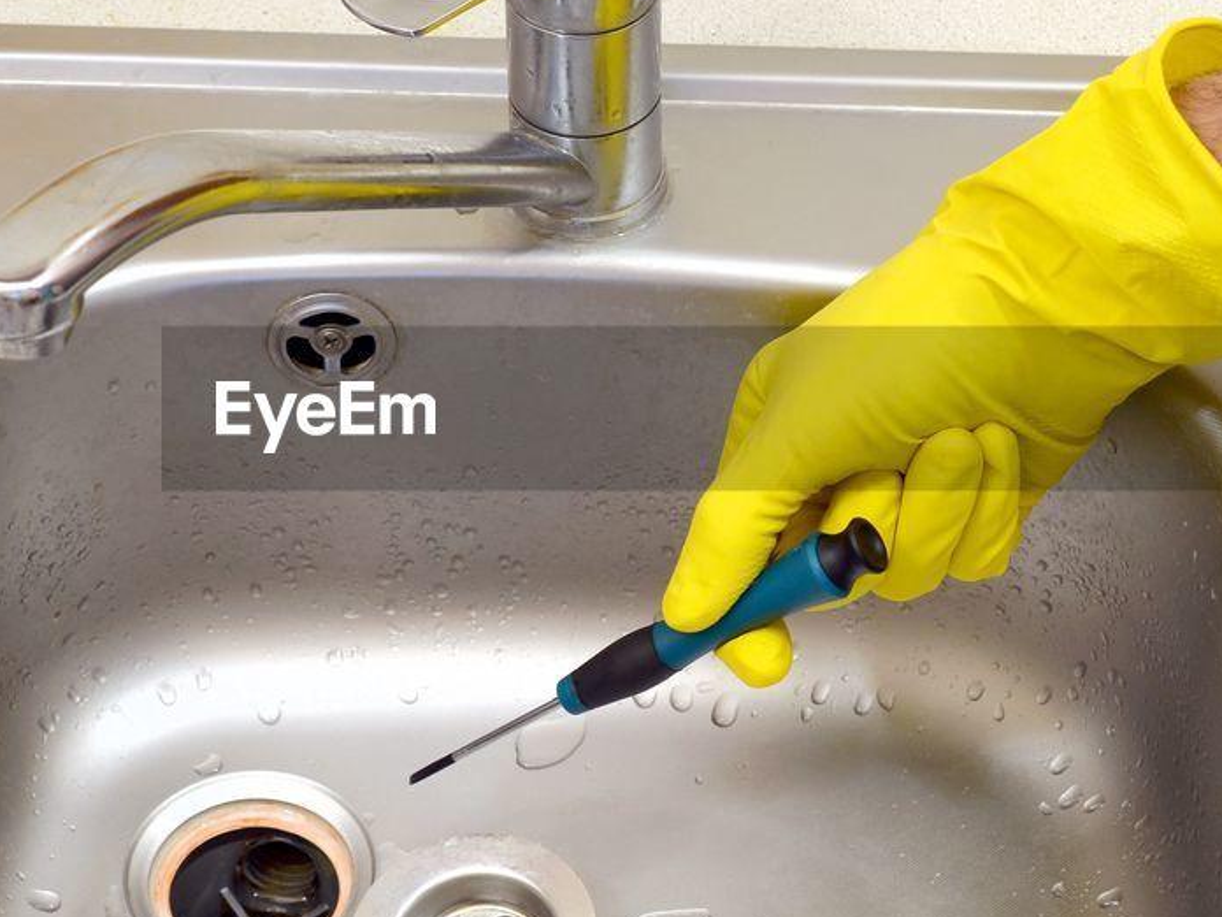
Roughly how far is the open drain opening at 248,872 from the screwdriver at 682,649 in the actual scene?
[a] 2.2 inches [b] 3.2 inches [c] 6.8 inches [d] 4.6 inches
[c] 6.8 inches
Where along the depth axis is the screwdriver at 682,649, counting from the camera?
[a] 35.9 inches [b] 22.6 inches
[a] 35.9 inches
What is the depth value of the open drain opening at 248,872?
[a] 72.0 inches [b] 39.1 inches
[b] 39.1 inches
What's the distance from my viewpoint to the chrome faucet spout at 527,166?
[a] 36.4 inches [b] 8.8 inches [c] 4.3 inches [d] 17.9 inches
[a] 36.4 inches
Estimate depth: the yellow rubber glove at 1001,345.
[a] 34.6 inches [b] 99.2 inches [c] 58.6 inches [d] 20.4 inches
[a] 34.6 inches
